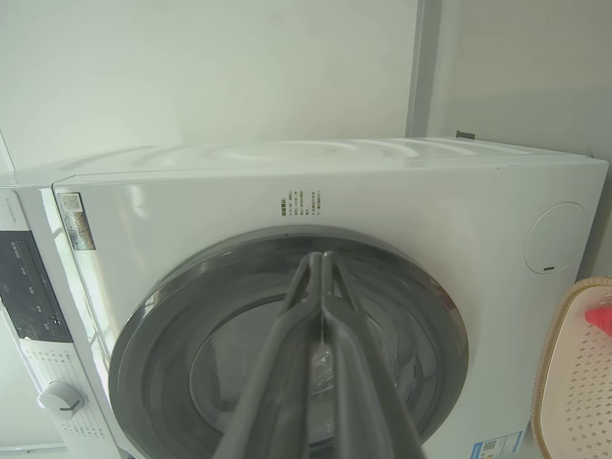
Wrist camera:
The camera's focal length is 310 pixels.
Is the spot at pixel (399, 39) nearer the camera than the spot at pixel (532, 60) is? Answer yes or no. No
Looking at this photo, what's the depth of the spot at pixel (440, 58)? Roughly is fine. 36 inches
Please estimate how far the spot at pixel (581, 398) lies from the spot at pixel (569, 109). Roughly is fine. 18 inches
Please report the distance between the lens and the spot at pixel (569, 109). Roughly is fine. 19 inches
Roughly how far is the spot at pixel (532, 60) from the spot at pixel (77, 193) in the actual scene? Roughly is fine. 30 inches
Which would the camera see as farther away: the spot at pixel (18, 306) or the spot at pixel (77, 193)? The spot at pixel (18, 306)
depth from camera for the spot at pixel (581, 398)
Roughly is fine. 15 inches
